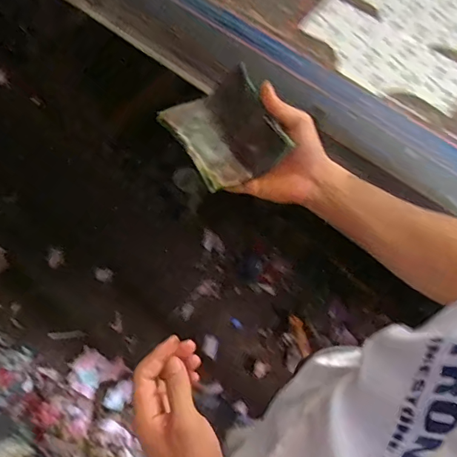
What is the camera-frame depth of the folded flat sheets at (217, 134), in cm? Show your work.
Edge pixels: (202, 97), (253, 179)
Physical size across the line of sight ≈ 11.6 cm
Size in pixels = √((253 − 202)² + (179 − 97)²) = 97 px
Focal length ≈ 450 px
Distance from the camera = focal length × physical size / size in pixels = 450 × 11.6 / 97 = 53.8 cm
